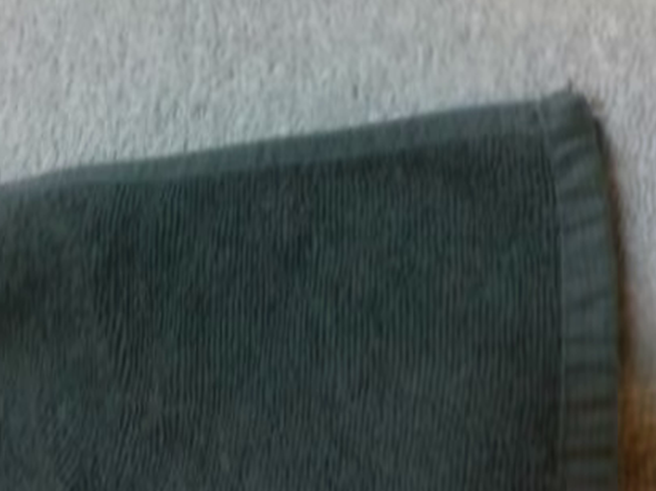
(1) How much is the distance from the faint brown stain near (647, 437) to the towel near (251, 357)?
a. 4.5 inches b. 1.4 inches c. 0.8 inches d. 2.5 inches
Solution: a.
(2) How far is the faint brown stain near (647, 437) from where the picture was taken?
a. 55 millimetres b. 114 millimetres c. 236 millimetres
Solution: c.
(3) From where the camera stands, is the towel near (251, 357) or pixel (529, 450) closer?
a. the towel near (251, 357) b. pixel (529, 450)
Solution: b.
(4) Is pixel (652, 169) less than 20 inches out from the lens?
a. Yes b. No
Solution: a.
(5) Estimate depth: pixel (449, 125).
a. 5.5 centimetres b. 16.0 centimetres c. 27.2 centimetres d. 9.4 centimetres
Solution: c.
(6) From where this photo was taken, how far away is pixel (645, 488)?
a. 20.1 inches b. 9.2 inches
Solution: b.
